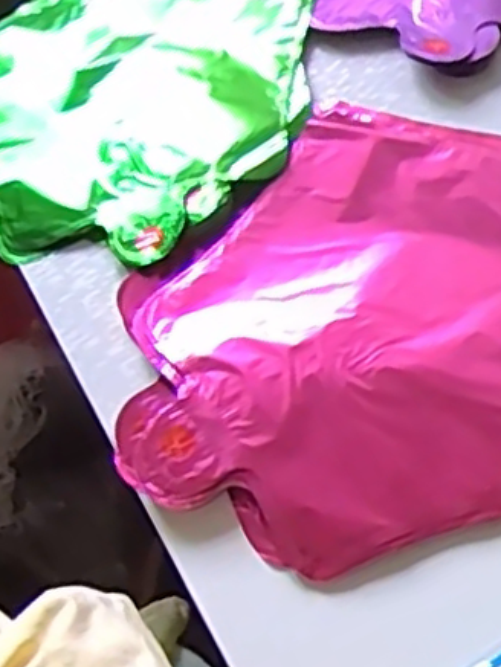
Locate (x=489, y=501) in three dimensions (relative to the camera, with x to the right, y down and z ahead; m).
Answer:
(0.104, 0.073, 0.397)

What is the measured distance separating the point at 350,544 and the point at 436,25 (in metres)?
0.318

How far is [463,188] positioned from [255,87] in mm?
146

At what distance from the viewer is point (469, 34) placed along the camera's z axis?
52.4 centimetres

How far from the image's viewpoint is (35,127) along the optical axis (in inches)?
21.85

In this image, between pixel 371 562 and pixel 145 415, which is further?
pixel 145 415

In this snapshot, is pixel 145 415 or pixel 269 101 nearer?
pixel 145 415

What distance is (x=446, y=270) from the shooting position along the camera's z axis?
45.1 centimetres

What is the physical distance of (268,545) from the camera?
406mm

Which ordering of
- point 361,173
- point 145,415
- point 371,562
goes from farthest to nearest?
point 361,173 > point 145,415 > point 371,562

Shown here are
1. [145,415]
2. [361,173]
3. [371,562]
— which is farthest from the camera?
[361,173]

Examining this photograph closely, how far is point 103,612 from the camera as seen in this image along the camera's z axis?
39.6 cm

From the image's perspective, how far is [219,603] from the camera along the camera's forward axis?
1.340 feet

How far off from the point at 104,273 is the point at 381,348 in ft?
0.520

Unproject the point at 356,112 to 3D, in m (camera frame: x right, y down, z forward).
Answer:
(0.062, -0.129, 0.522)

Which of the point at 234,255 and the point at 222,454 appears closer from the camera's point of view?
the point at 222,454

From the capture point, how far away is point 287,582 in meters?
0.412

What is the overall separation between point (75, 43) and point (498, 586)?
0.417 m

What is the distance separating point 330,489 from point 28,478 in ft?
2.392

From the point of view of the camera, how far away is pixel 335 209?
19.20 inches

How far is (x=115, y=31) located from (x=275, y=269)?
220 millimetres

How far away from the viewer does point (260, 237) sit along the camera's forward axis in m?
0.484

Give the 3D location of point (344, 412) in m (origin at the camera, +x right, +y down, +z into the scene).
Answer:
(0.043, 0.036, 0.421)
